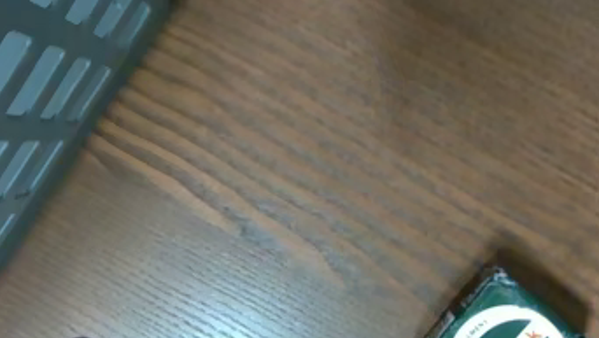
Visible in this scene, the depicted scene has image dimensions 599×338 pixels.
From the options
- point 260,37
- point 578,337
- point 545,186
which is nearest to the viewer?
point 578,337

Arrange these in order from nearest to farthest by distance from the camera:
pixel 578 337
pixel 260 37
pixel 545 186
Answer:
pixel 578 337
pixel 545 186
pixel 260 37

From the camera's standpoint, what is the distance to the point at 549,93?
278 mm

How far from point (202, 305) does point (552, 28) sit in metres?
0.228

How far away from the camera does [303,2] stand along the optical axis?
295 millimetres

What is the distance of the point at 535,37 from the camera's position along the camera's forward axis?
27.9cm

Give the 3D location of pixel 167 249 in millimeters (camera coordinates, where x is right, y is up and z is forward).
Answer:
(-66, -41, 300)

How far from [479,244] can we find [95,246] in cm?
19.5

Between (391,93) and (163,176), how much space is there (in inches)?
4.85

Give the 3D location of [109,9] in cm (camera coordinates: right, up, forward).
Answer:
(-7.0, 6.0, 22.3)

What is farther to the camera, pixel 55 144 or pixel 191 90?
pixel 191 90

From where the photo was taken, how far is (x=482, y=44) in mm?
283

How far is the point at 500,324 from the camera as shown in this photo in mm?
250

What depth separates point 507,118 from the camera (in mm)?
280

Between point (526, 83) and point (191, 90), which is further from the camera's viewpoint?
point (191, 90)

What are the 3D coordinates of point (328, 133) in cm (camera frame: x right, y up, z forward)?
(1.6, 1.8, 29.1)

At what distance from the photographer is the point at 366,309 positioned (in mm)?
286

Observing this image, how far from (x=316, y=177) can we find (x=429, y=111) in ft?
0.220

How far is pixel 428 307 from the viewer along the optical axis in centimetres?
28.2

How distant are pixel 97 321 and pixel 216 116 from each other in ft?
0.394

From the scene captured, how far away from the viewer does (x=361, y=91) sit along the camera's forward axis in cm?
29.0

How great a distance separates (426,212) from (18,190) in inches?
7.21
